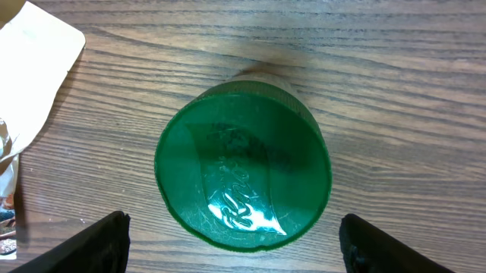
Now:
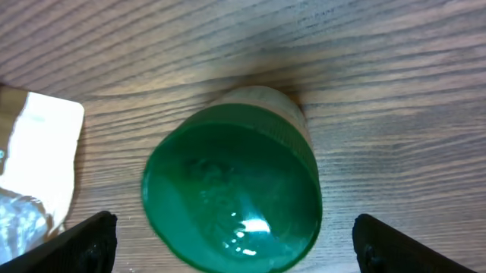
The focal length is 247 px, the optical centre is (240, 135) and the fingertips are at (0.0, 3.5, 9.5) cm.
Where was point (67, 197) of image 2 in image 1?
[37, 128]
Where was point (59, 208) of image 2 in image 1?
[24, 136]
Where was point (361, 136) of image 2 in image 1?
[350, 151]
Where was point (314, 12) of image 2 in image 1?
[348, 26]
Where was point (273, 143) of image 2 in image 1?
[308, 131]
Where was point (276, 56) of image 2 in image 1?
[301, 55]
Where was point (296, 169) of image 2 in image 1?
[319, 160]
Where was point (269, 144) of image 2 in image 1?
[304, 131]
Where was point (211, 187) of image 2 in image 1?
[232, 155]
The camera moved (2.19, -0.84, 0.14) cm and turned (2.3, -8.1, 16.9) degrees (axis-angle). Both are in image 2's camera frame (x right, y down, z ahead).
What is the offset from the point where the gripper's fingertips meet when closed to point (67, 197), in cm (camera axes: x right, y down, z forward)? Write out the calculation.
Match in image 1: (37, 128)
Lens distortion: small
Corrected for the turn = (37, 128) rotated by (-2.3, 8.1, -16.9) degrees = (96, 187)
Shift in x = 96 − 67 = 29 px
Pixels from centre = 96 − 240 = -144 px
Depth = (focal length × move right − pixels from centre × move ahead) ÷ shift = (247 × 2.19 − (-144) × 0.14) ÷ 29 = (540.93 − (-20.16)) ÷ 29 = 561.09 ÷ 29 = 19.3 cm
Right of the camera ≈ -13.7 cm
Down from the camera ≈ 4.9 cm
From the fingertips = (right, down, depth) − fingertips = (-13.7, 4.9, 19.3) − (0.0, 3.5, 9.5) = (-13.7, 1.4, 9.8) cm
Would the fingertips close on that exact spot? no
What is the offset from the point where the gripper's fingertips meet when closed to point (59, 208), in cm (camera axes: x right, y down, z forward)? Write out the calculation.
Match in image 1: (24, 136)
Lens distortion: small
Corrected for the turn = (24, 136) rotated by (-2.3, 8.1, -16.9) degrees = (88, 197)
Shift in x = 88 − 59 = 29 px
Pixels from centre = 88 − 240 = -152 px
Depth = (focal length × move right − pixels from centre × move ahead) ÷ shift = (247 × 2.19 − (-152) × 0.14) ÷ 29 = (540.93 − (-21.28)) ÷ 29 = 562.21 ÷ 29 = 19.4 cm
Right of the camera ≈ -14.4 cm
Down from the camera ≈ 5.8 cm
From the fingertips = (right, down, depth) − fingertips = (-14.4, 5.8, 19.4) − (0.0, 3.5, 9.5) = (-14.4, 2.3, 9.9) cm
Would the fingertips close on that exact spot? no
